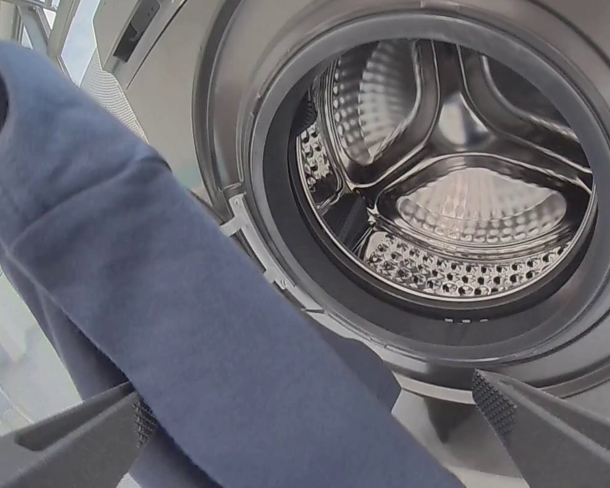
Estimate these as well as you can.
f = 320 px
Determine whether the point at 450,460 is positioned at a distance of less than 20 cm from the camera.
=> Nope
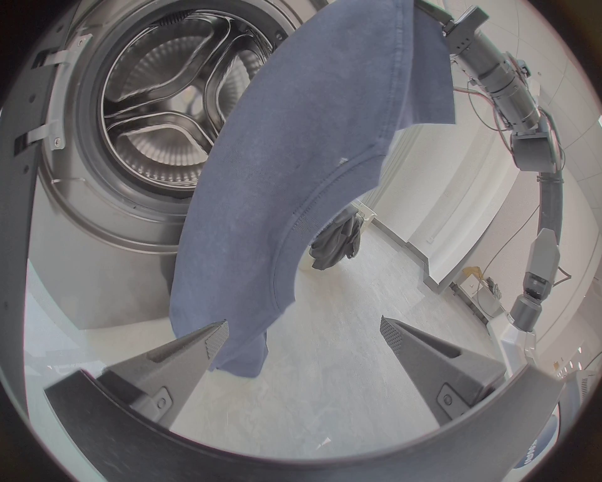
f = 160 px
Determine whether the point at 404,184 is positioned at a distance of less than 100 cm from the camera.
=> Nope
